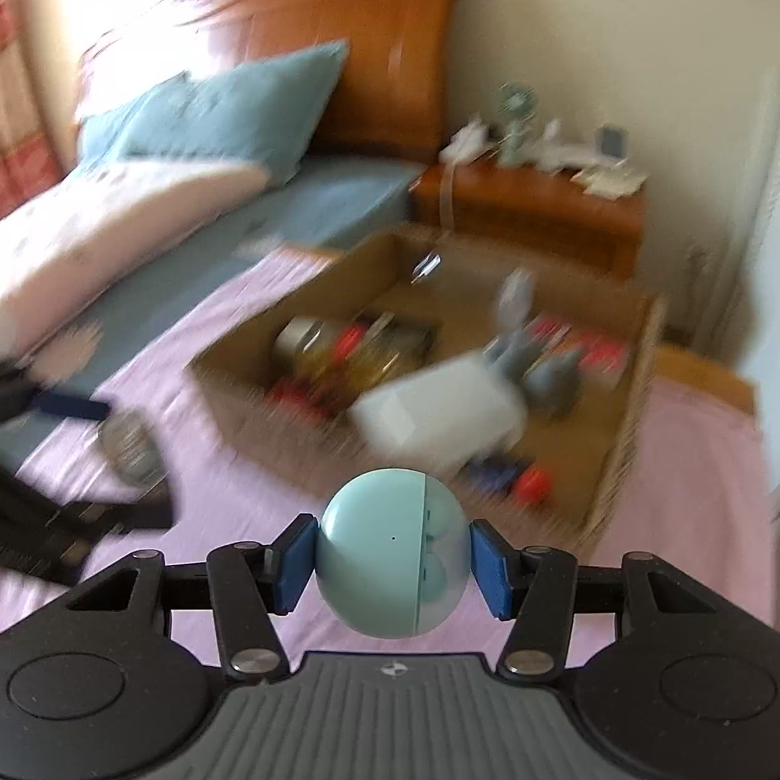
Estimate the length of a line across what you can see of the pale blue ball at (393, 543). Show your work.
Physical span ~ 4.9 cm
Edge pixels: (393, 469), (393, 638)
Span in pixels = 638 - 469 = 169 px
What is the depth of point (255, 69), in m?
0.882
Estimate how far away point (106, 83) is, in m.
1.266
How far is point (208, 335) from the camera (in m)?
0.422
